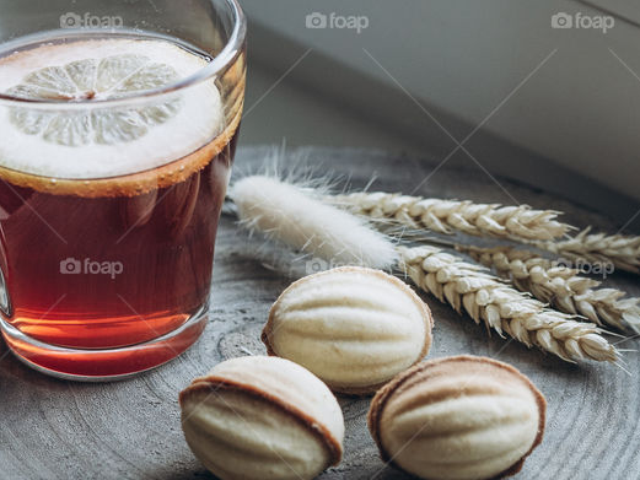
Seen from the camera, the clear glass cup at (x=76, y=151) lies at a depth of 392 millimetres.
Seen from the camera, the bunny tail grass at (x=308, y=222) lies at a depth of 462 millimetres.
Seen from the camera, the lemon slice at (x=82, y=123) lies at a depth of 390 millimetres.
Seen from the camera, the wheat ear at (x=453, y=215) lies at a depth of 465 millimetres.
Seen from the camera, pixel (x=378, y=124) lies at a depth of 568 millimetres.
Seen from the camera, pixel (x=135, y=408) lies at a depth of 417 millimetres.
